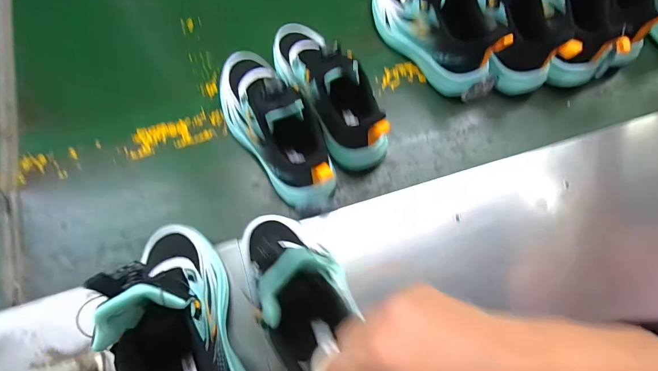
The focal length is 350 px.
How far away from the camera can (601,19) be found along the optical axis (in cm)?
44.0

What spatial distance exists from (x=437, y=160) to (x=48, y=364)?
48.9 cm

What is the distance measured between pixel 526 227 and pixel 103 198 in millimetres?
528

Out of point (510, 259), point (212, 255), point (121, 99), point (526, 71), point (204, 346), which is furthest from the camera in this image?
point (121, 99)

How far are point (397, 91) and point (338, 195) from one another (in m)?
0.18

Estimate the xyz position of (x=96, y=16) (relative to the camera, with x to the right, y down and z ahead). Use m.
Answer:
(-0.389, -0.283, 0.608)

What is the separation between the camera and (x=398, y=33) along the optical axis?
1.635ft

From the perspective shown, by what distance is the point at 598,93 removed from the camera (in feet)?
1.65

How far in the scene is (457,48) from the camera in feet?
1.45

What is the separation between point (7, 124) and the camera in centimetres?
46.8

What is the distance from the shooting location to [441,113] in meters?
0.49

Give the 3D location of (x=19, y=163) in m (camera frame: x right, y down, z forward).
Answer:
(-0.388, -0.027, 0.451)

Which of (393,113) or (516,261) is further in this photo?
(393,113)

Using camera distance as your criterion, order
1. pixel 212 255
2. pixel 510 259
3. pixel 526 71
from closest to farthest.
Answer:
1. pixel 212 255
2. pixel 510 259
3. pixel 526 71

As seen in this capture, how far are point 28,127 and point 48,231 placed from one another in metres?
0.16

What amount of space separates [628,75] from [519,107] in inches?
8.22

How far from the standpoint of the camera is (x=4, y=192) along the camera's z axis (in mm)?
430

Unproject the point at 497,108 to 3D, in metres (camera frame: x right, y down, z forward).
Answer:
(0.244, -0.111, 0.503)

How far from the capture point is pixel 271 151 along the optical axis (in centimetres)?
38.2

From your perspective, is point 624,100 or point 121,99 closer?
point 624,100

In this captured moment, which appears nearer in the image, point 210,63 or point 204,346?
point 204,346

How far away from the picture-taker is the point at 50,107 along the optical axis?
0.51 meters

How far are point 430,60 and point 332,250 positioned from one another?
286mm
